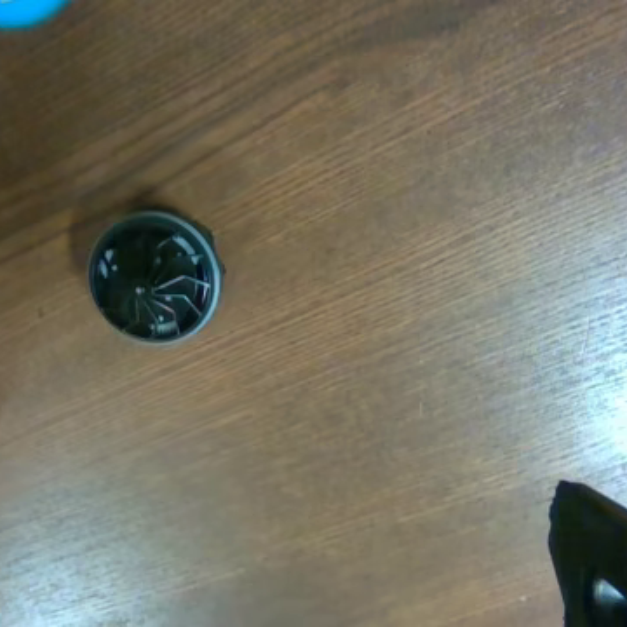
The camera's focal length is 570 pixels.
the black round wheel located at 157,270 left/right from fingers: 3.5 centimetres left
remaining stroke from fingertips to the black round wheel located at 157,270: 13.1 centimetres
